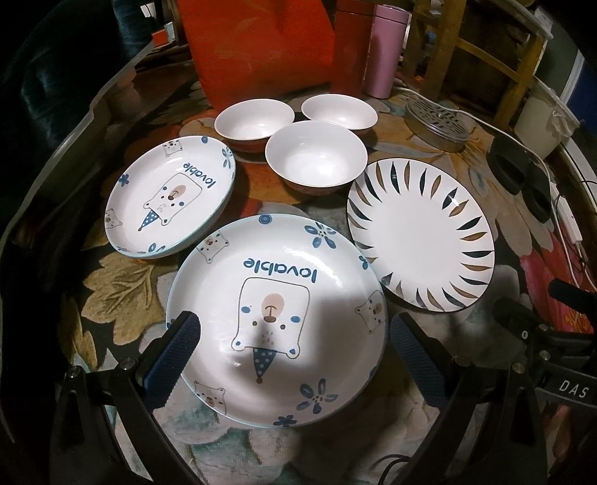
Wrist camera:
Q: distance between the surface at (186, 307) and the surface at (272, 437), in mm?

~142 mm

Relative to the camera, is the surface at (435, 152) nearer than the surface at (264, 354)?

No

How much more distant than the surface at (272, 437) is the surface at (475, 166), in mm?

Around 161 mm, I think.

Camera-wise, the surface at (204, 80) or the surface at (186, 307), which is closer?

The surface at (186, 307), I think.

The surface at (331, 319) is how far from the camera, in mm?

Maybe 198 mm.

Roughly how far is the surface at (264, 354) from the surface at (204, 80) in the actual scene, in mm?

Approximately 408 mm.

Give me the direct distance from the surface at (435, 152) to the surface at (331, 319). [mm]

My estimate is 333 mm.

